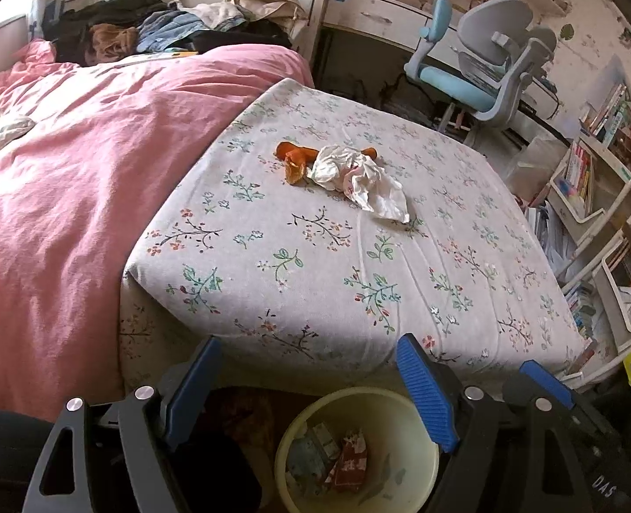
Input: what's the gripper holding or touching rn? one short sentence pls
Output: The gripper isn't holding anything.
Input: How much greater is the camera distance to the blue-grey desk chair near <475, 82> than to the spot near <296, 161>? A rough figure will do.
Output: about 0.39 m
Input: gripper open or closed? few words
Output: Open, jaws apart
Input: Tell me which of the spot at pixel <431, 244> and the spot at pixel <318, 39> sits nearer to the lens.
Output: the spot at pixel <431, 244>
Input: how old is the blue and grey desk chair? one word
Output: Unknown
Input: What distance is there between the crumpled white paper near <359, 179> and the spot near <296, 161>? A rough figure will do.
Output: about 0.07 m
Input: Tell me which of the pale yellow bin near <280, 464> and the floral bed sheet near <309, 267> is more distant from the lens.
Output: the pale yellow bin
